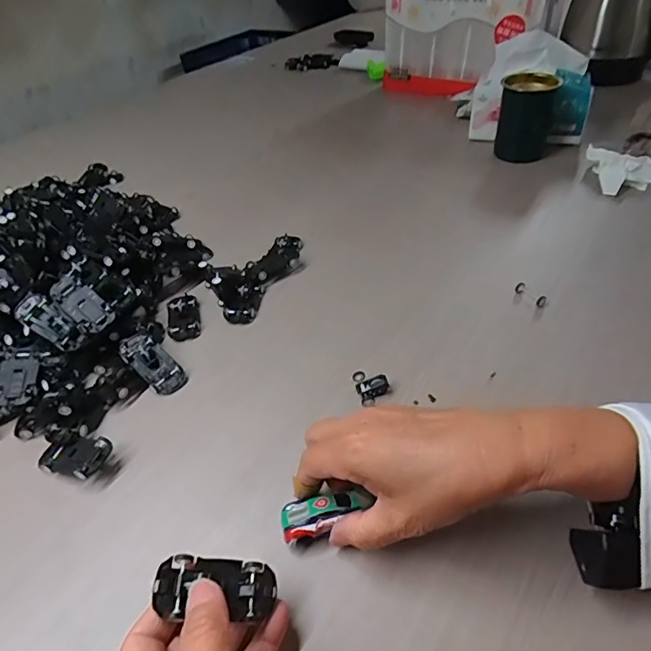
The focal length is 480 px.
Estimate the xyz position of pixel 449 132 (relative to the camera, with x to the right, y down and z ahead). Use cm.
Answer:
(21.1, -32.7, 81.8)

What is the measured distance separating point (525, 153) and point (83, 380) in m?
0.699

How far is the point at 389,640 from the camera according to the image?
10.93 inches

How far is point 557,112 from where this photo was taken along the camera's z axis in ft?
2.189

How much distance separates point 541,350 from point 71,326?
43.3 cm

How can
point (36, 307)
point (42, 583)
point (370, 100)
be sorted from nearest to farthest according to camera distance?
1. point (42, 583)
2. point (36, 307)
3. point (370, 100)

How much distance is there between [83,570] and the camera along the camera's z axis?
324mm

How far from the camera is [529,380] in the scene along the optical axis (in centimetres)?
46.7

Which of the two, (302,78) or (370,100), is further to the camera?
(302,78)

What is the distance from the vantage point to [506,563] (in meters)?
0.293

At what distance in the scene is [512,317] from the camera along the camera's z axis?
1.482 ft

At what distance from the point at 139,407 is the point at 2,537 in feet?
0.415

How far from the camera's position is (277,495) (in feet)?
1.117

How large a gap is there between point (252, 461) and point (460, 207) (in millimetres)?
588

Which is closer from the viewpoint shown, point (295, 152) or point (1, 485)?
point (1, 485)

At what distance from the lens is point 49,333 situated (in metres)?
0.424

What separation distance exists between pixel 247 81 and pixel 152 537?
3.770 feet

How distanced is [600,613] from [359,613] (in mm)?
136

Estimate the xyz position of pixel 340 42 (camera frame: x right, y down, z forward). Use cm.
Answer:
(4.1, -78.1, 132.8)

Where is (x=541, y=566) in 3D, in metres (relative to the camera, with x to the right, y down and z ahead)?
(0.129, 0.145, 0.288)

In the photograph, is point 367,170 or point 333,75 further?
point 333,75

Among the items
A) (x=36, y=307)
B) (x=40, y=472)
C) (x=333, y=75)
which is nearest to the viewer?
(x=40, y=472)

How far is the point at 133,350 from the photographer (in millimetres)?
430
